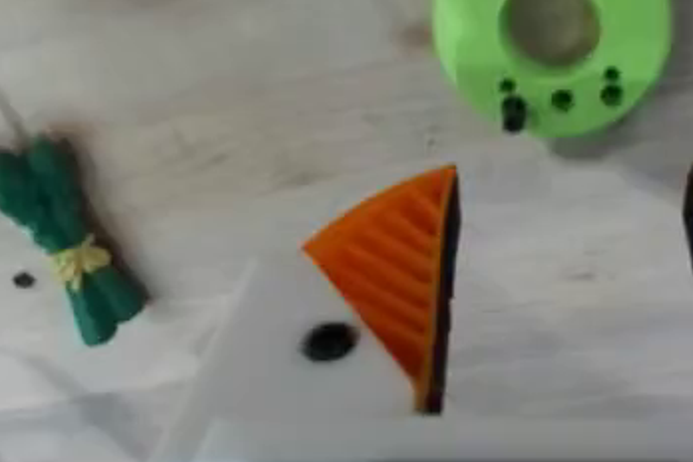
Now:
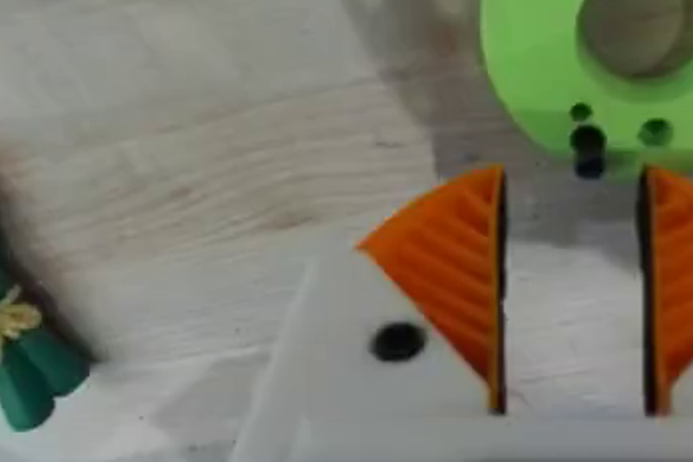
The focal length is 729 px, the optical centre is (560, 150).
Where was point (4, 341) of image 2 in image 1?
[83, 273]
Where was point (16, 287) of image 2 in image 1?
[92, 235]
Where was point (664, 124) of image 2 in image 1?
[567, 93]
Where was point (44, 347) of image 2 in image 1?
[111, 282]
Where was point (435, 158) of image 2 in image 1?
[408, 128]
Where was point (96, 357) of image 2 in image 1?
[150, 293]
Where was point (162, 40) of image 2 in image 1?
[209, 41]
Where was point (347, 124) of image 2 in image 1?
[343, 103]
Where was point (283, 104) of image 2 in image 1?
[296, 88]
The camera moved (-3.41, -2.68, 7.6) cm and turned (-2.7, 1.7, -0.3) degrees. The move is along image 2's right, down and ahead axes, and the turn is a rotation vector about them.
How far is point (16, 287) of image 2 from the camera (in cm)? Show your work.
In image 1: (92, 235)
Lens distortion: small
With the camera's turn undone = (92, 235) rotated by (2.7, -1.7, 0.3) degrees = (63, 199)
Shift in y = 199 − 287 = -88 px
Pixels from centre = 199 − 150 = 49 px
Depth = (focal length × move down − pixels from centre × move ahead) / shift = (729 × (-2.68) − 49 × 7.6) / (-88) = (-1953.72 − 372.4) / (-88) = -2326.12 / (-88) = 26.4 cm
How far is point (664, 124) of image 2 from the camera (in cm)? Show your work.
In image 1: (567, 93)
Lens distortion: small
With the camera's turn undone = (567, 93) rotated by (2.7, -1.7, 0.3) degrees = (546, 58)
Shift in x = 546 − 664 = -118 px
Pixels from centre = 546 − 560 = -14 px
Depth = (focal length × move right − pixels from centre × move ahead) / shift = (729 × (-3.41) − (-14) × 7.6) / (-118) = (-2485.89 − (-106.4)) / (-118) = -2379.49 / (-118) = 20.2 cm
